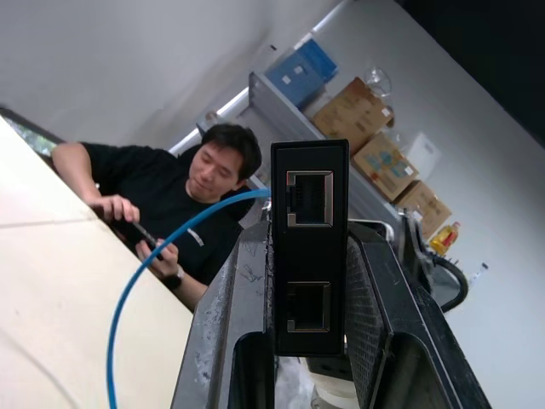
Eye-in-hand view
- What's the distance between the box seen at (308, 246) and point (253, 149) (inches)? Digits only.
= 37.2
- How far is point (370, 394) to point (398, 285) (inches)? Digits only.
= 0.9
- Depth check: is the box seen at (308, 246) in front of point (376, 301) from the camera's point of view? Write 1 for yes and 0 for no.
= 0
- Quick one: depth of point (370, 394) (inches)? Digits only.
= 2.6
